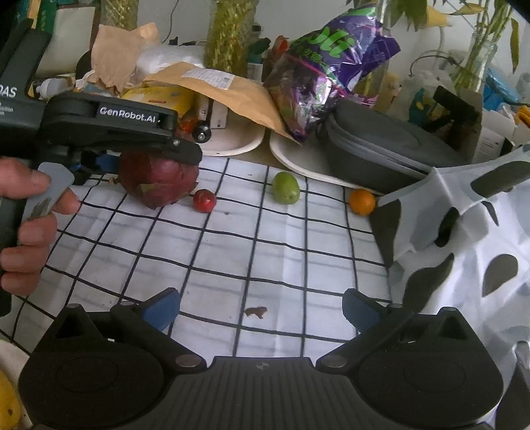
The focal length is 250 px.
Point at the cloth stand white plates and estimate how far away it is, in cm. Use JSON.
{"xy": [298, 162], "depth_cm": 27.4}
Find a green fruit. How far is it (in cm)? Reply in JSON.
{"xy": [286, 188], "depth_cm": 23.7}
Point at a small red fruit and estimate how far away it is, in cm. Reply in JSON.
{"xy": [204, 200], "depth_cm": 21.7}
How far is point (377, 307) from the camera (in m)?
0.095
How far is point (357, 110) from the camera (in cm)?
26.7
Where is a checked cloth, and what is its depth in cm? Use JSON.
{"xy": [232, 251], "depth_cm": 20.3}
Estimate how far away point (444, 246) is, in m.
0.178
